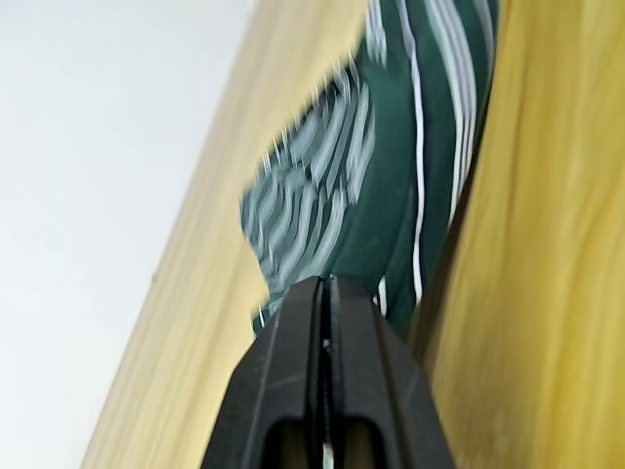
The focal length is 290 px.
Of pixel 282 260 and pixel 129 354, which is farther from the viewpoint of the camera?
pixel 129 354

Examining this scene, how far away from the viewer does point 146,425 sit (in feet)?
1.373

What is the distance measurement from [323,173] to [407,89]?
57 mm

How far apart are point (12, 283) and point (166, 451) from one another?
1.674 feet

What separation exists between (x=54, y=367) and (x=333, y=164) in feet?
2.562

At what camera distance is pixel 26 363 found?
0.590 meters

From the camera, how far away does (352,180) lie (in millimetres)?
144

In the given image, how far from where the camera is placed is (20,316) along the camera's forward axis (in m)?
0.582

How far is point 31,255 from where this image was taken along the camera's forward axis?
588 mm

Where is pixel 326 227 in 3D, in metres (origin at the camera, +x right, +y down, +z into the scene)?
(0.005, -0.014, 0.148)

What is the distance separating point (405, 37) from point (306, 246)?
0.116 metres

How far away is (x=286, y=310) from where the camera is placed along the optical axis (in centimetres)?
7.2

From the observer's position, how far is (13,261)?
0.571 metres

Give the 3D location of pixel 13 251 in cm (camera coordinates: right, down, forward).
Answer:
(-59.3, -0.6, 57.0)

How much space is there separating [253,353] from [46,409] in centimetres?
83.7

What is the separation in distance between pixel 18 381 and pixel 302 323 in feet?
2.699

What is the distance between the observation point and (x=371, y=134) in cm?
14.3

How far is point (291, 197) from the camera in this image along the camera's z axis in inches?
7.39

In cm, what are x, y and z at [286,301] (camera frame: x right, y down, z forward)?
(-0.8, 1.2, 7.6)
